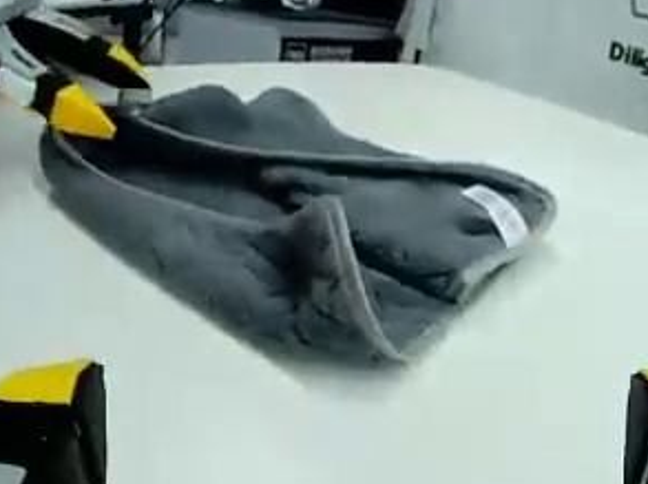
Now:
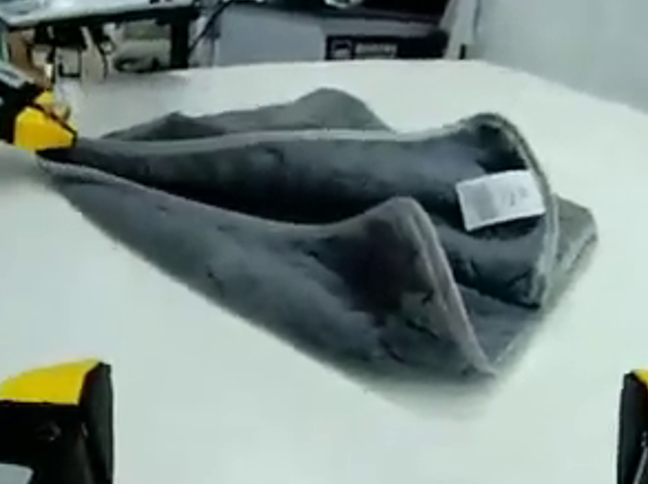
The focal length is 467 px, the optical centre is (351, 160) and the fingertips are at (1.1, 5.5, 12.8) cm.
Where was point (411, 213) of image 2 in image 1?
[330, 209]
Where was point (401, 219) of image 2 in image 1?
[319, 214]
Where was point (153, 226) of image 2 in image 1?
[107, 211]
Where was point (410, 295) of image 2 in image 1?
[319, 282]
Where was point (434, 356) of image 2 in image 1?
[341, 341]
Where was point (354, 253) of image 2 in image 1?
[287, 244]
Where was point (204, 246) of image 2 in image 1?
[151, 232]
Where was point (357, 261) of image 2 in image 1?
[287, 253]
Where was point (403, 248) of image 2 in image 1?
[318, 240]
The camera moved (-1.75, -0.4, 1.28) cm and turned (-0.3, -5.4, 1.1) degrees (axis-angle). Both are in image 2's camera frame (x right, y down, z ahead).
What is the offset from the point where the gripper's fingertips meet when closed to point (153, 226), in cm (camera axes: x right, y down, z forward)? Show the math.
Match in image 1: (107, 211)
Lens distortion: too large to triangulate
Estimated depth ≈ 26.2 cm
Right of the camera ≈ -11.9 cm
Down from the camera ≈ 4.0 cm
From the fingertips = (right, down, depth) − fingertips = (-11.9, 4.0, 26.2) − (1.1, 5.5, 12.8) = (-13.0, -1.5, 13.4) cm
Would closing now pinch that exact spot? no
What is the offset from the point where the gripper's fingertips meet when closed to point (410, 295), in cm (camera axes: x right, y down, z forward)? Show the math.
Match in image 1: (319, 282)
Lens distortion: small
Corrected for the turn = (319, 282) rotated by (0.3, 5.4, -1.1) degrees = (365, 279)
Parallax in x = 365 − 410 = -45 px
Pixels from centre = 365 − 351 = 14 px
Depth = (focal length × move right − pixels from centre × move ahead) / parallax = (467 × (-1.75) − 14 × 1.28) / (-45) = (-817.25 − 17.92) / (-45) = -835.17 / (-45) = 18.6 cm
Right of the camera ≈ 2.4 cm
Down from the camera ≈ 5.6 cm
From the fingertips = (right, down, depth) − fingertips = (2.4, 5.6, 18.6) − (1.1, 5.5, 12.8) = (1.3, 0.1, 5.8) cm
Would closing now pinch that exact spot? no
